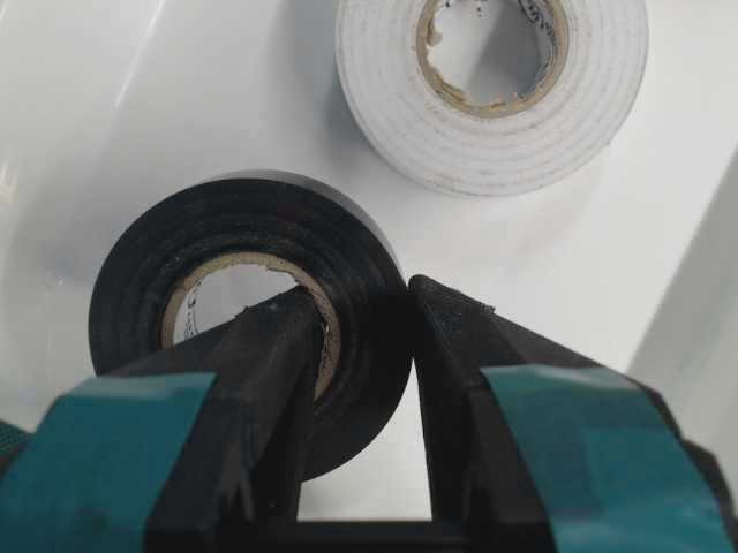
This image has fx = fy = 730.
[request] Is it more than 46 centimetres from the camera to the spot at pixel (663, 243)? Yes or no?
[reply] no
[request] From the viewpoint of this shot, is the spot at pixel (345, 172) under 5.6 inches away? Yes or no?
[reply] no
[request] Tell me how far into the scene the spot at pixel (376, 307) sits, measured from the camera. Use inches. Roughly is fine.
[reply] roughly 5 inches
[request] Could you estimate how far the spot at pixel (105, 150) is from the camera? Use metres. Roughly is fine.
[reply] roughly 0.20 metres
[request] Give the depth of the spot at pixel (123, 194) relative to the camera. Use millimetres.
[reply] roughly 204 millimetres
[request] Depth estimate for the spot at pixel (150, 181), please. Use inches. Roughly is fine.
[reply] roughly 8 inches
